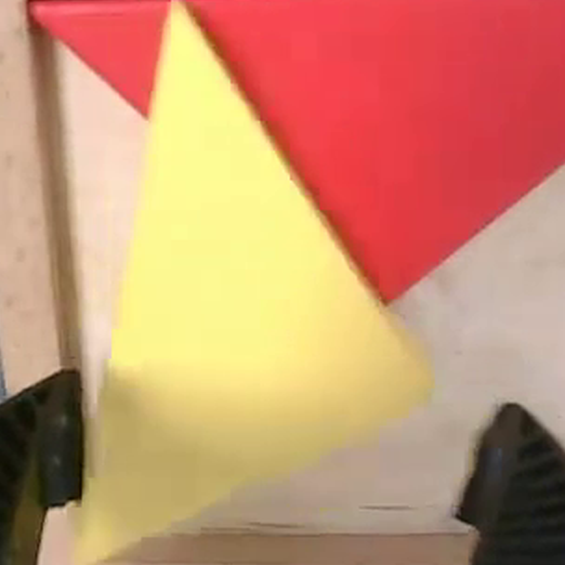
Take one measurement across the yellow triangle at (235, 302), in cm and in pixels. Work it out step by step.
Physical span ~ 4.5 cm
Edges: (121, 280), (410, 336)
Span in the image = sqrt((410 - 121)**2 + (336 - 280)**2) = 294 px
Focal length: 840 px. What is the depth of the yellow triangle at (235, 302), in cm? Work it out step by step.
Depth = focal length * physical span / span in the image = 840 * 4.5 / 294 = 12.9 cm
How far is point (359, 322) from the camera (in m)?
0.125
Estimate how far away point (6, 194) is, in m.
0.123
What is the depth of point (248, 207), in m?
0.119
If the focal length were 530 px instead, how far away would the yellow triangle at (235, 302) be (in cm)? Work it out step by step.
Depth = focal length * physical span / span in the image = 530 * 4.5 / 294 = 8.1 cm
